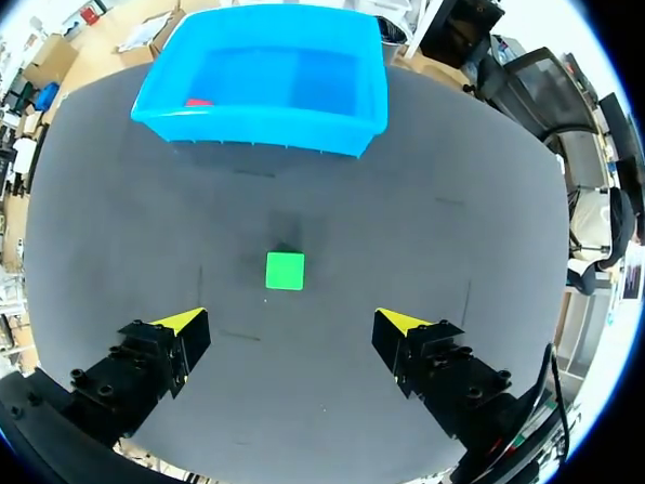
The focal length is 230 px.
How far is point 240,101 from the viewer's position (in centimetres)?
20.4

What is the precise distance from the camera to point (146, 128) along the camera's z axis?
0.19 meters

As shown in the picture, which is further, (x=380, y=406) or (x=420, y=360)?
(x=380, y=406)

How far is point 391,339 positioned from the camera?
0.327 ft

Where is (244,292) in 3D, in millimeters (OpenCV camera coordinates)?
(-72, 48, 201)

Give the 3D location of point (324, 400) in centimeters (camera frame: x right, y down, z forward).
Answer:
(0.6, 17.0, 20.4)

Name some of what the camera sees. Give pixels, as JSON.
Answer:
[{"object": "red cube", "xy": [198, 103]}]

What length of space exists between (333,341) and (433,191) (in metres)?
0.18

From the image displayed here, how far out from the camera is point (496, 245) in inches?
9.00

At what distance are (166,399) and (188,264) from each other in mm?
190

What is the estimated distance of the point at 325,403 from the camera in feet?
0.67

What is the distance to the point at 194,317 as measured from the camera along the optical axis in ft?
0.29

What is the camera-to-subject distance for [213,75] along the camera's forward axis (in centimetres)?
20.0

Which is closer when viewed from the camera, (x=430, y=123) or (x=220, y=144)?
(x=220, y=144)

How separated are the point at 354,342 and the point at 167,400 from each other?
0.806 feet

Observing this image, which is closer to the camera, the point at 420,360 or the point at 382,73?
the point at 420,360

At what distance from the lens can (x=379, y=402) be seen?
0.21 meters

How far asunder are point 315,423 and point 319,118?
0.30 metres
